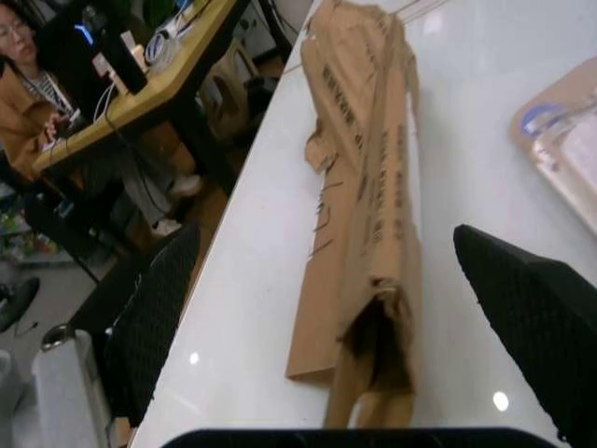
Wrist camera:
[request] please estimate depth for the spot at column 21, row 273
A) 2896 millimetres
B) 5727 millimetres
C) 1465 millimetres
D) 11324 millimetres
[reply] A) 2896 millimetres
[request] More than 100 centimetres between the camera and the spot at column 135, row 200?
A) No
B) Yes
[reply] B) Yes
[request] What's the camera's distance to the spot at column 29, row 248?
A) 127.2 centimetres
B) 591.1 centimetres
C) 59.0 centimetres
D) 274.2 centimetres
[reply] D) 274.2 centimetres
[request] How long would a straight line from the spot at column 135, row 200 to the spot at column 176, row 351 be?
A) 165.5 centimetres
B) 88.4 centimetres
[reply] A) 165.5 centimetres
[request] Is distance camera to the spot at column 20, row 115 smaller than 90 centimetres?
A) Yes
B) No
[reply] B) No
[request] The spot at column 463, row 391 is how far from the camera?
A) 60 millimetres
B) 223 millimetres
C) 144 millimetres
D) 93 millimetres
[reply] C) 144 millimetres
